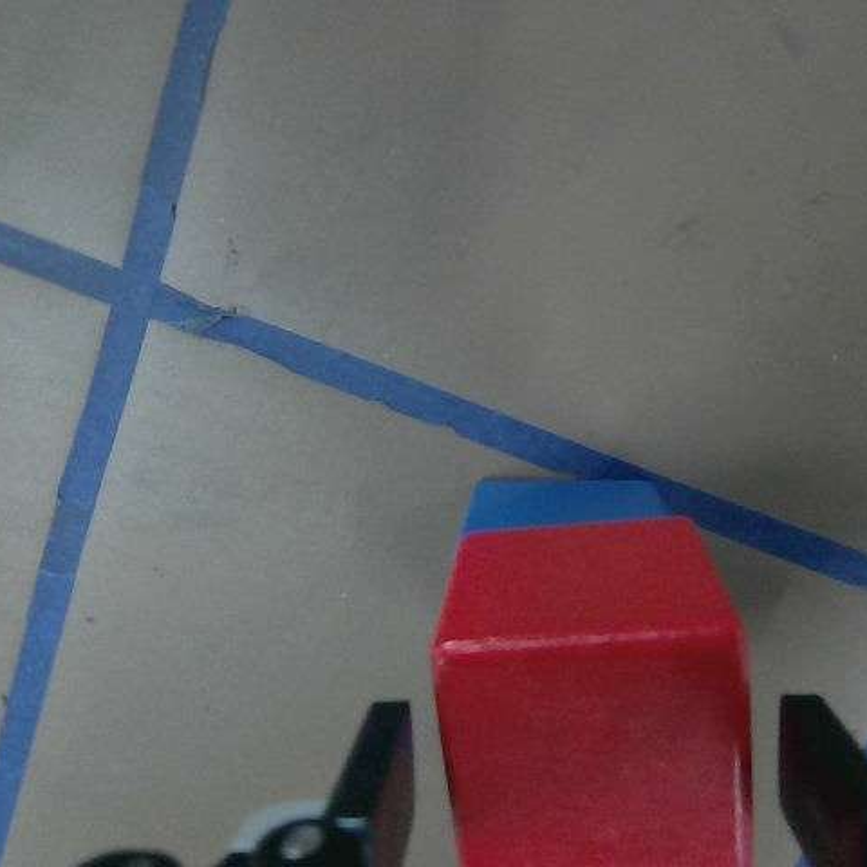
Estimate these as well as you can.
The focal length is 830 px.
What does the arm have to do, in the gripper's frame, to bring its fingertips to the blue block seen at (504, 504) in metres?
0.019 metres to the left, 0.037 metres up and 0.047 metres forward.
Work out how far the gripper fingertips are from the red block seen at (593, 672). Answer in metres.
0.036 metres.
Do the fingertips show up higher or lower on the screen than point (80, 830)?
Higher.
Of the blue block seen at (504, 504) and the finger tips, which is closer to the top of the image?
The blue block seen at (504, 504).
